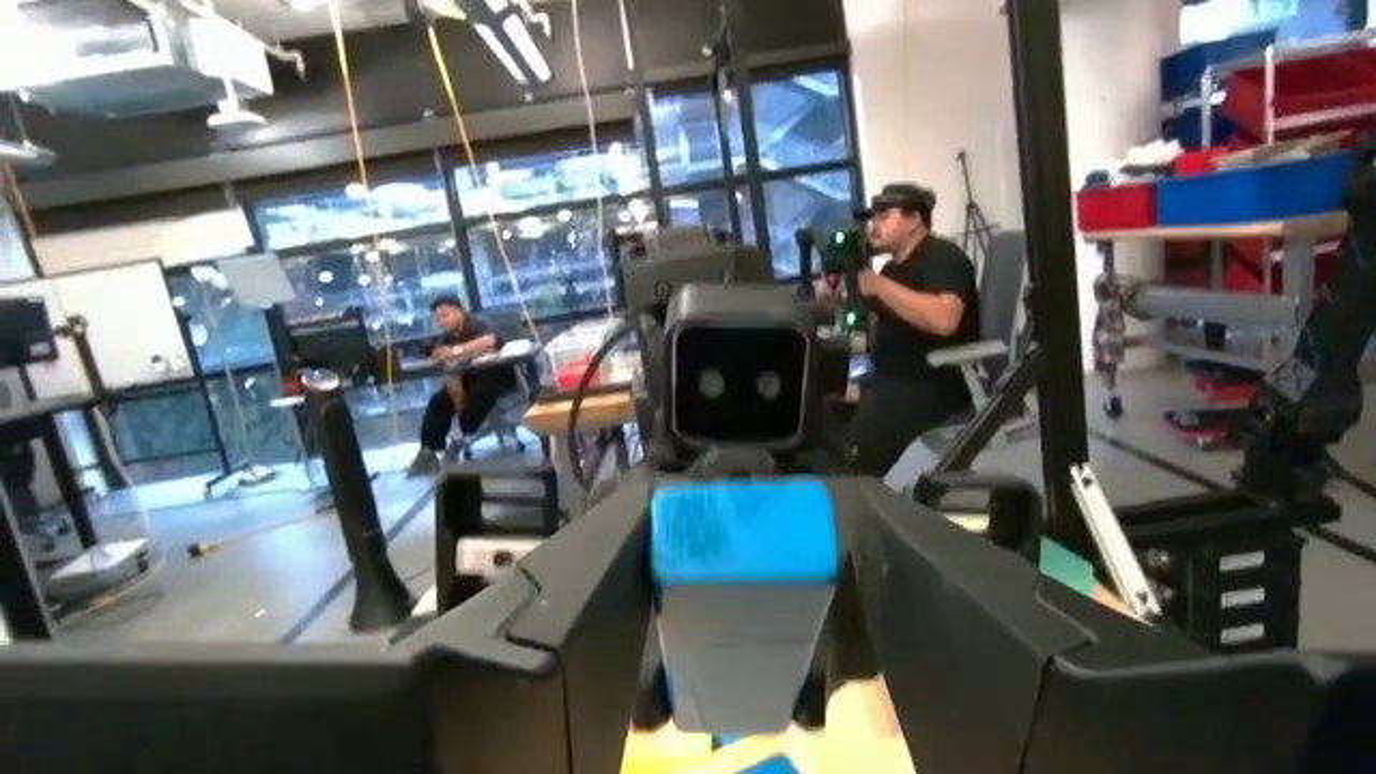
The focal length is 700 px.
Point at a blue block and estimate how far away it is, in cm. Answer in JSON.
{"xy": [738, 529], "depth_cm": 9.2}
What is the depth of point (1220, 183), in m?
2.470
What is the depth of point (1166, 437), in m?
3.094
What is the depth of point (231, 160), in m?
4.131
